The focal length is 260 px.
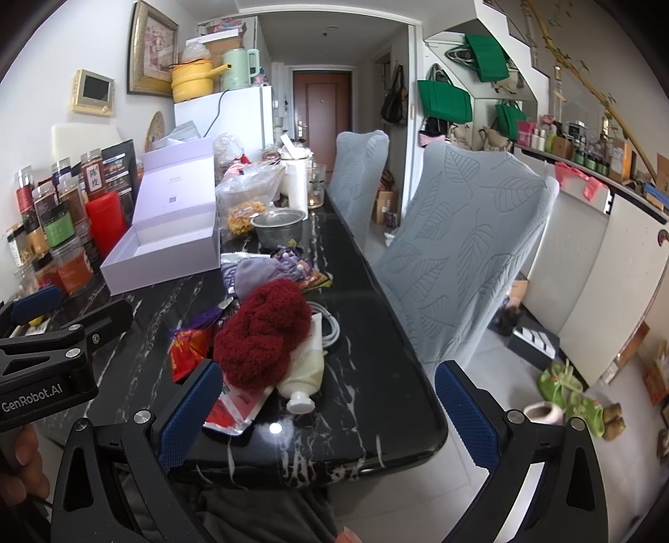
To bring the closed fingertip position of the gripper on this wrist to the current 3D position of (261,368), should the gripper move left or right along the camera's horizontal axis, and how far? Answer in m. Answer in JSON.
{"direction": "left", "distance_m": 0.052}

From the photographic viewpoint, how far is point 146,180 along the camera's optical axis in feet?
1.779

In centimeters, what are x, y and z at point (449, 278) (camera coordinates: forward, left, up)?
(49.5, -25.1, 1.4)

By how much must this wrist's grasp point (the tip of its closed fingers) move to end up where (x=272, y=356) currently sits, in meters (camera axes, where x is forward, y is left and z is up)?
(0.062, 0.044, -0.019)

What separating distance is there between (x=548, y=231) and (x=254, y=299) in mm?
1587

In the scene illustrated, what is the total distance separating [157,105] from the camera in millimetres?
817

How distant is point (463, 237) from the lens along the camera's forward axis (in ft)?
1.580

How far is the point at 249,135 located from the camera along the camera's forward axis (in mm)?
1065

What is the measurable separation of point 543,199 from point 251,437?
48.5 cm

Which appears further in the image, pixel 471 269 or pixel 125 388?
pixel 471 269

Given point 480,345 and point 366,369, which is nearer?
point 366,369

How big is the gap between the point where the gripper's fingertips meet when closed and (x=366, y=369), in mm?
126

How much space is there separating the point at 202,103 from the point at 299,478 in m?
1.409

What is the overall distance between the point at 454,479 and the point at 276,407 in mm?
870

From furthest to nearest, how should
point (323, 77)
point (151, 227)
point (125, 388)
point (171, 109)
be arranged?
point (323, 77) → point (171, 109) → point (151, 227) → point (125, 388)

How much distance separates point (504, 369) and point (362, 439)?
4.047 feet

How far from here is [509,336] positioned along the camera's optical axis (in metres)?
1.191

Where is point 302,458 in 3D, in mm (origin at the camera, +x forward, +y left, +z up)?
(167, 21, -134)

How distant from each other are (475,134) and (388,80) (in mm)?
1422

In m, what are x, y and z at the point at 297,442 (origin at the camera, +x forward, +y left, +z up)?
(0.178, 0.025, -0.126)

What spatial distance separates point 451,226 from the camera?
0.520 meters

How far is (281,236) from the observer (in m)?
0.418

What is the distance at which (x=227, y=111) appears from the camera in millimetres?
965

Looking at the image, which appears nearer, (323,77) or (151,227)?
(151,227)

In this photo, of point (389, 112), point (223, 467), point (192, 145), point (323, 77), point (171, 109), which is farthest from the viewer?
point (323, 77)

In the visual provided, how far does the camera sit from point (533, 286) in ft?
3.969

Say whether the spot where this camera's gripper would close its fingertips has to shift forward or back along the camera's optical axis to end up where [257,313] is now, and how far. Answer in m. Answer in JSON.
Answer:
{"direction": "forward", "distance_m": 0.085}
